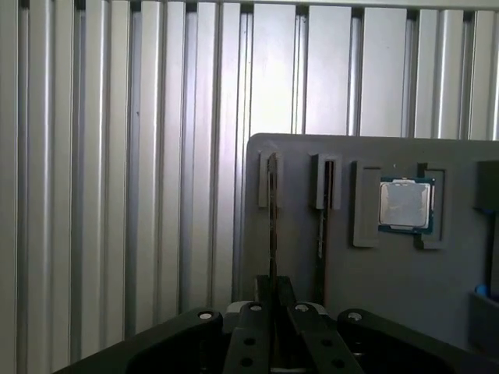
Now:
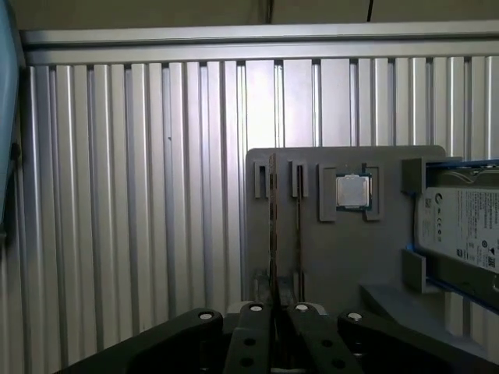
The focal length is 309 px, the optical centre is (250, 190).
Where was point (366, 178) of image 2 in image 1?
[427, 185]
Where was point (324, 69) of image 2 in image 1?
[369, 23]
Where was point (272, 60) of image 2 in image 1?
[293, 5]
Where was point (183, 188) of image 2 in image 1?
[153, 186]
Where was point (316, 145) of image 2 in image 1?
[351, 133]
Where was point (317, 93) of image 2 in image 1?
[357, 58]
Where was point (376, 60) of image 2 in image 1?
[447, 13]
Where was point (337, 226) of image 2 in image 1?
[377, 254]
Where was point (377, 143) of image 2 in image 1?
[440, 135]
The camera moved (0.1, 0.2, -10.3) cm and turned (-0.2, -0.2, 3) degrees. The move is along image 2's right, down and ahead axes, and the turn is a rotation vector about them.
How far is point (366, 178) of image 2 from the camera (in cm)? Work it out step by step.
Match in image 1: (427, 185)
Lens distortion: small
Corrected for the turn = (427, 185) rotated by (0.2, 0.2, -3) degrees = (428, 175)
Disparity in x = 428 - 366 = 62 px
Pixels from centre = 428 - 250 = 178 px
Depth = (focal length * move right - pixels from centre * move ahead) / disparity = (309 * 0.1 - 178 * (-10.3)) / 62 = (30.9 - (-1833.4)) / 62 = 1864.3 / 62 = 30.1 cm
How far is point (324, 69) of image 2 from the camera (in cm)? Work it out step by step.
Match in image 1: (369, 23)
Lens distortion: small
Corrected for the turn = (369, 23) rotated by (0.2, 0.2, -3) degrees = (362, 15)
Disparity in y = 15 - 69 = -54 px
Pixels from centre = 15 - 190 = -175 px
Depth = (focal length * move down - pixels from centre * move ahead) / disparity = (309 * 0.2 - (-175) * (-10.3)) / (-54) = (61.8 - 1802.5) / (-54) = -1740.7 / (-54) = 32.2 cm
